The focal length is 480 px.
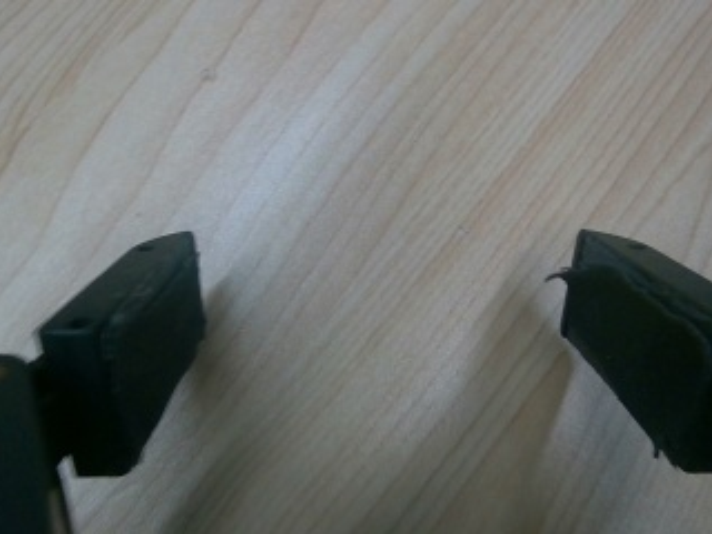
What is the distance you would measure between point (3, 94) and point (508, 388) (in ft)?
0.462

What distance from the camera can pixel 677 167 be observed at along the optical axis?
123 mm

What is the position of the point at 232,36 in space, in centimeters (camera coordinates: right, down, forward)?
(-3.3, -6.2, 12.9)

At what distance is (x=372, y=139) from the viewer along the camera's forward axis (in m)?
0.121

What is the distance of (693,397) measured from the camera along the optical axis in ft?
0.217

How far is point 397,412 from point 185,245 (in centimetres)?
5.4

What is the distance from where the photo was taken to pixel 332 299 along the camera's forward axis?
4.22 inches

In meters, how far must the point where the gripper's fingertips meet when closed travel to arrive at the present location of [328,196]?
0.024

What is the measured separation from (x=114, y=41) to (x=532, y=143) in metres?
0.113

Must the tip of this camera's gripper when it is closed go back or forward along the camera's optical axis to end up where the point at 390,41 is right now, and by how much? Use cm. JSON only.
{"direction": "forward", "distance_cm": 2.0}

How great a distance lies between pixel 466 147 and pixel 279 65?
0.175 feet

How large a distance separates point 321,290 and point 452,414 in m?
0.038

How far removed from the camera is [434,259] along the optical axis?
11.1 cm

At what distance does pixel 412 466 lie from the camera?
0.097m

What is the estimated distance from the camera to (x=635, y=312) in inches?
3.01

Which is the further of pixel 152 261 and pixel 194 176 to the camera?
pixel 194 176

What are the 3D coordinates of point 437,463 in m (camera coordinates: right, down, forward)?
(0.016, 0.040, 0.097)

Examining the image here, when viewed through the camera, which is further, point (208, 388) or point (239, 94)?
point (239, 94)

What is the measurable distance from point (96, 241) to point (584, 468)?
11.6 cm

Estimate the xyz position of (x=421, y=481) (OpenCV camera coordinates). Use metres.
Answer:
(0.013, 0.043, 0.096)

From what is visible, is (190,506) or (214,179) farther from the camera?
(214,179)

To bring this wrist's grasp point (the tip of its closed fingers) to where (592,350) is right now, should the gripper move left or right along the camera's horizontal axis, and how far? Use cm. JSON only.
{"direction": "right", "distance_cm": 3.5}

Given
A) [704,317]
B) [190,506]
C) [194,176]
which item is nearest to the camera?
[704,317]

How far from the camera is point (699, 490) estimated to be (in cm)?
9.8

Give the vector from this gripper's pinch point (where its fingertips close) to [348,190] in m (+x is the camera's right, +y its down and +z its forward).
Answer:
(-0.010, -0.020, 0.004)

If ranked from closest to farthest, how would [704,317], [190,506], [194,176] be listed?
[704,317], [190,506], [194,176]

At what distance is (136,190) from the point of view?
4.45 inches
